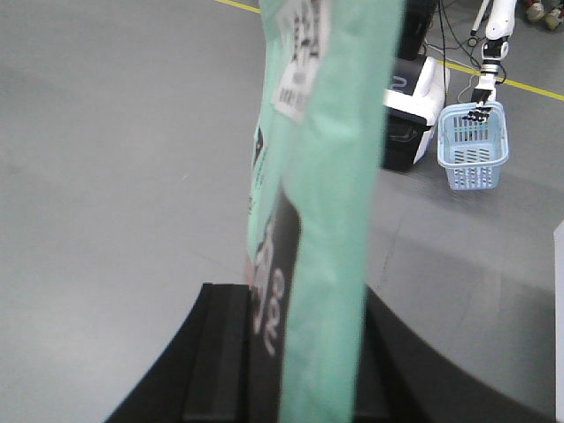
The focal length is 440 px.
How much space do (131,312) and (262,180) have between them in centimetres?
129.3

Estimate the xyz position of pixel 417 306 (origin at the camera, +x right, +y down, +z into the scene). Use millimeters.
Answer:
(425, 299, 1394)

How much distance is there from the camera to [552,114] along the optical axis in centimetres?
225.1

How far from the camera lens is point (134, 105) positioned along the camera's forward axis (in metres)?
2.006

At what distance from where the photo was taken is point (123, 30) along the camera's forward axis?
8.233 ft

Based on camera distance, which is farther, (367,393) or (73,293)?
(73,293)

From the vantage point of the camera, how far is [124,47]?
2.372 metres

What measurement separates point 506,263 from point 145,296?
47.77 inches

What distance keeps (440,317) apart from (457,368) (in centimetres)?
140.3

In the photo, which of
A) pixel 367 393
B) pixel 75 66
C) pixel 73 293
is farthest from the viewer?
pixel 75 66

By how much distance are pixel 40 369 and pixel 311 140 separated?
1.335 m

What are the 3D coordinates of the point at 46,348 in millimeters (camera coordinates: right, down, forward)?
(-638, 370, 1211)

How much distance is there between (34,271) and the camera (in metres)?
1.371

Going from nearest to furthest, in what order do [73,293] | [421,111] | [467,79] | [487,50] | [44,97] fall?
[73,293] < [487,50] < [421,111] < [44,97] < [467,79]

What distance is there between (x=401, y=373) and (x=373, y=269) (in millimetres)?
1430

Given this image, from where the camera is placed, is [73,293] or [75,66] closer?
[73,293]

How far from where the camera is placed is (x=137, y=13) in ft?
8.762

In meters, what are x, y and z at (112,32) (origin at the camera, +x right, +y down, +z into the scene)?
(-0.965, -1.021, 2.480)

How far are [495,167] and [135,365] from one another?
1318 millimetres

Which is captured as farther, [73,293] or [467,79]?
[467,79]

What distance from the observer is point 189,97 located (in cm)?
208.9

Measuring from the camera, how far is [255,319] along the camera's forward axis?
9.8cm

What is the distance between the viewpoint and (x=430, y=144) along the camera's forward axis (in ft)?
6.523
